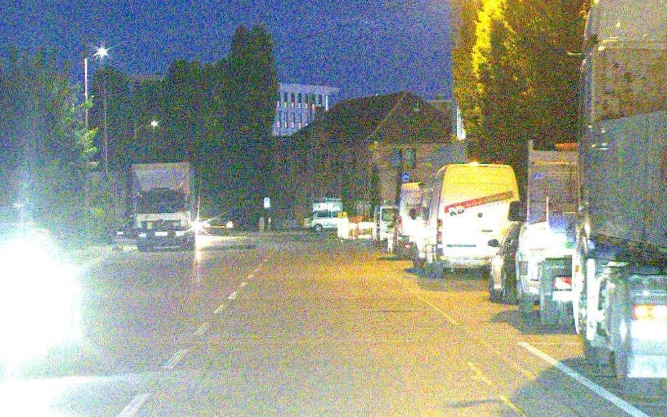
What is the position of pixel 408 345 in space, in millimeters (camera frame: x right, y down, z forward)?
(808, 1479, 24235)

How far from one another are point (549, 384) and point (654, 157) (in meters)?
2.25

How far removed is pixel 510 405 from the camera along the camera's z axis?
17027 millimetres

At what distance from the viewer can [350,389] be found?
18.5 meters

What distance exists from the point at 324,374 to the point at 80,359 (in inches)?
133

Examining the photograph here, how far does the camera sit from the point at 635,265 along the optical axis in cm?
2086

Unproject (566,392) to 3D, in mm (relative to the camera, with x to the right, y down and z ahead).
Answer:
(1890, 1488, 18158)

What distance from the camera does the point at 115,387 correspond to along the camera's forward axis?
18.7 meters

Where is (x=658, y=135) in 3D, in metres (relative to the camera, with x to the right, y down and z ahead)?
(2.58, -0.58, 17.78)

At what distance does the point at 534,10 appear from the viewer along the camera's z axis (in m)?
64.6

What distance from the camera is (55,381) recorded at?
19.8 m

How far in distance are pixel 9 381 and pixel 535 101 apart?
1778 inches

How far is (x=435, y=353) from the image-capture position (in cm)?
2295

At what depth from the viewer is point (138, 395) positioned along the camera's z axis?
17.9m

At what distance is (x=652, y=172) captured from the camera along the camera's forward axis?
59.6ft
